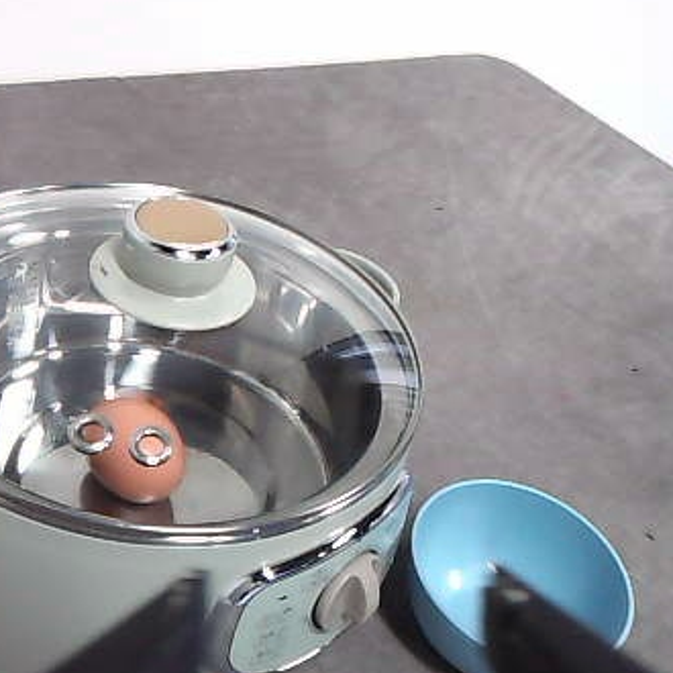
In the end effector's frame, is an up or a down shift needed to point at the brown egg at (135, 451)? For pointing at the brown egg at (135, 451), the required vertical shift in the gripper's frame is down.
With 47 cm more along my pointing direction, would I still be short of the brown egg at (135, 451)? no
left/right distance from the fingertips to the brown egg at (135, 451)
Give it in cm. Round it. The lateral shift required before the jaws line up with the brown egg at (135, 451) is 10 cm left.
